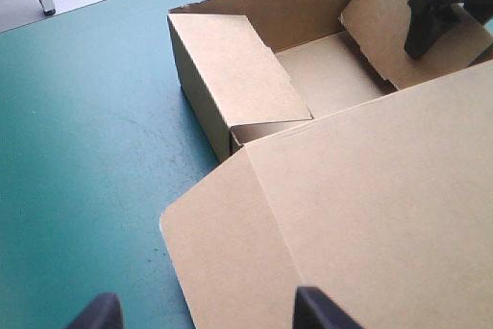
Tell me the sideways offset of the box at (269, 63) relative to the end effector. Right by 7.5 cm.
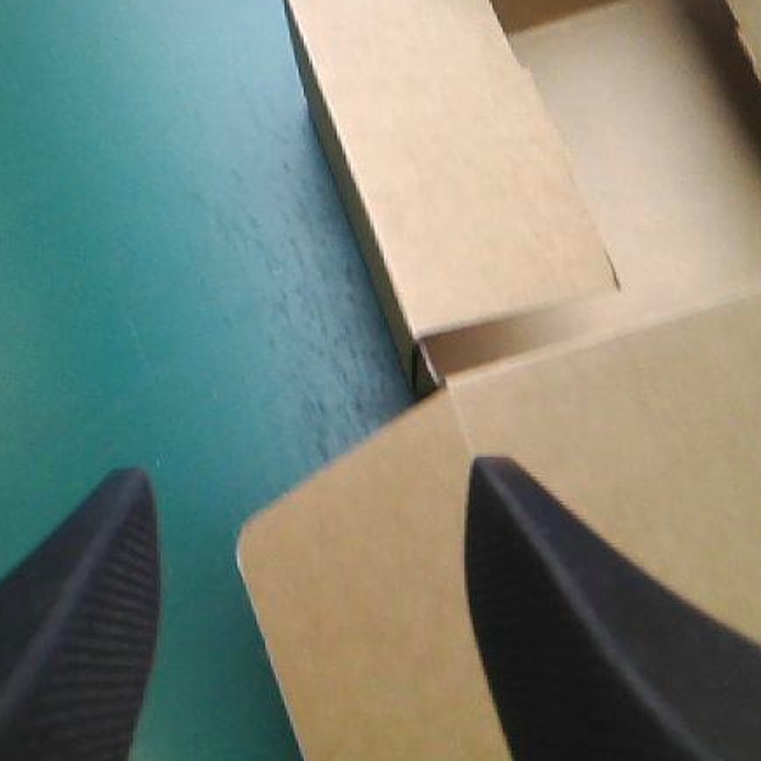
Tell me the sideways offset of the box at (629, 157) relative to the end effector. Right by 17.0 cm.
